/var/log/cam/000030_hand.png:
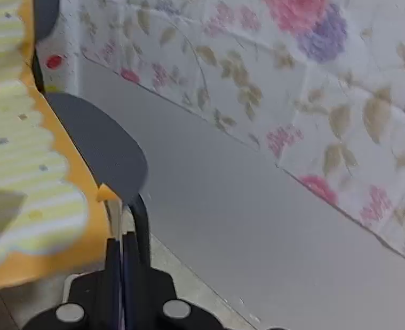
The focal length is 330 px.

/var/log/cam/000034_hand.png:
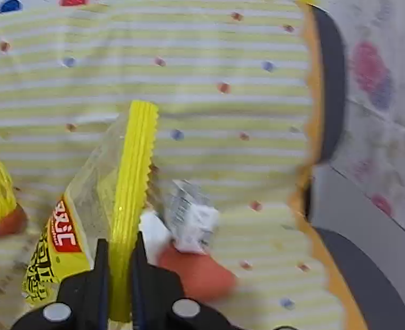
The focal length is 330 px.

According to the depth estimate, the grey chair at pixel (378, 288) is 370 millimeters from the camera.
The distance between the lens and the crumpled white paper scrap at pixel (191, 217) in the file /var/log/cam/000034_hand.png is 414 millimeters.
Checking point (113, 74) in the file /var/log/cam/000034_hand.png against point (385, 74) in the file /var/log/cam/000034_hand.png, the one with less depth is point (113, 74) in the file /var/log/cam/000034_hand.png.
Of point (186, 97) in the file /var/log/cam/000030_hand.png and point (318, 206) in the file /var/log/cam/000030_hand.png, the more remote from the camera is point (186, 97) in the file /var/log/cam/000030_hand.png.
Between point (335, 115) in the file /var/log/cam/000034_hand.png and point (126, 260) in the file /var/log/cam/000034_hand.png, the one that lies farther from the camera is point (335, 115) in the file /var/log/cam/000034_hand.png.
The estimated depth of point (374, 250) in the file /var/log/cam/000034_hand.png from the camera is 670 millimeters.
